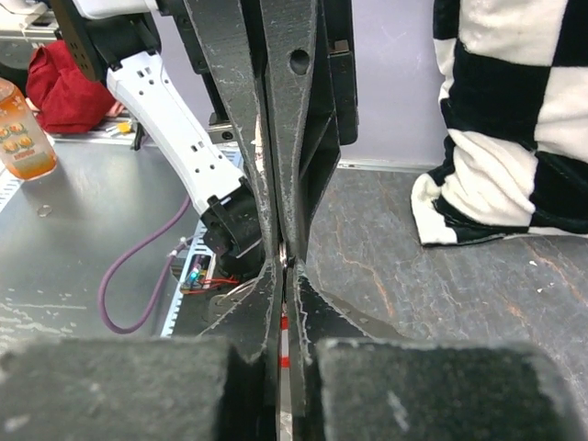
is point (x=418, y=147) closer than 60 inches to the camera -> Yes
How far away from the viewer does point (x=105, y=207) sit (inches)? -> 25.9 inches
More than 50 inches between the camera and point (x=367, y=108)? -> No
